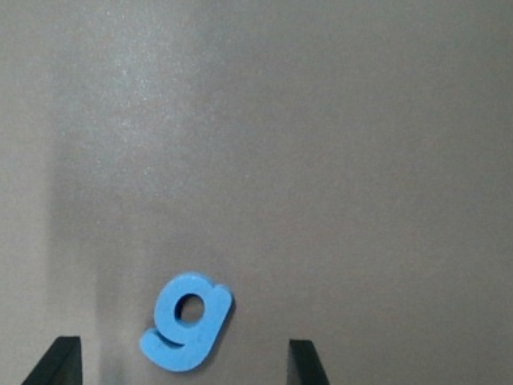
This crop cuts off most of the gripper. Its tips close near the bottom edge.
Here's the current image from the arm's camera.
The depth of the small blue letter at pixel (178, 345) is 7 inches.
